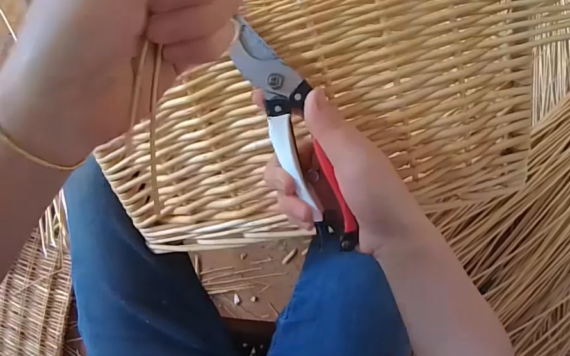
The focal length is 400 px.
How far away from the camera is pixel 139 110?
15.8cm

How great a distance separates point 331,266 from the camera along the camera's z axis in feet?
1.452

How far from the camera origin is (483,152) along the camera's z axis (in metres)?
0.333

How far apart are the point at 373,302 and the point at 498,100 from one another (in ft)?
0.797

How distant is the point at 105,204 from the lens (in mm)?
387

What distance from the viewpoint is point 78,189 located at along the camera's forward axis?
39.6 centimetres

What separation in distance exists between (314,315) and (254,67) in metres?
0.291

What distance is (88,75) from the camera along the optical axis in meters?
0.122

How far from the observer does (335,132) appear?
0.258 meters

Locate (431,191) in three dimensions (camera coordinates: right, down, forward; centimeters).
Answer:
(13.6, 1.5, 35.0)

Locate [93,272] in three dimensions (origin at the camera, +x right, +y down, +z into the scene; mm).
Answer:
(-205, 110, 390)

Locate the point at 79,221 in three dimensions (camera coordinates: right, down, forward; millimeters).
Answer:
(-226, 54, 397)

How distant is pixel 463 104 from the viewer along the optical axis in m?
0.305

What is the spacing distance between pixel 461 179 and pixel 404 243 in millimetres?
117

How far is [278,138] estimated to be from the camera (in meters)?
0.280
